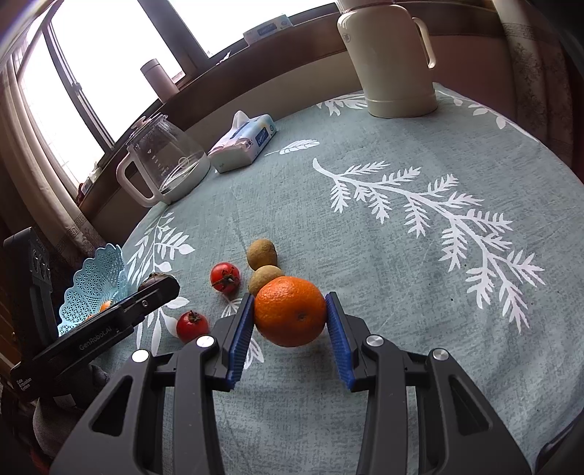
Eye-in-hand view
What depth does the camera see the spot at [272, 408] at (centimeters)?
About 11.1 cm
Give me the difference in range between the spot at [397, 95] and the spot at [335, 394], the first being farther. Answer in centimeters.
About 14.7 cm
What's the distance from my viewpoint to the spot at [206, 122] (centimeters)?
About 55.4 cm
What's the length of the vector from the spot at [397, 95] to the spot at [127, 351] (centimeters)?
About 50.4 cm
What distance is there between the spot at [375, 272] and the spot at [272, 408] (centimeters)?
About 11.1 cm
Depth of the spot at [375, 272] from the viewer (centimeters)?
About 14.2 cm
the depth at the spot at [242, 401] (centimeters)?
About 12.1 cm
Tell me the distance from the camera to the spot at [127, 351]. Answer in centimeters.
About 20.1 cm
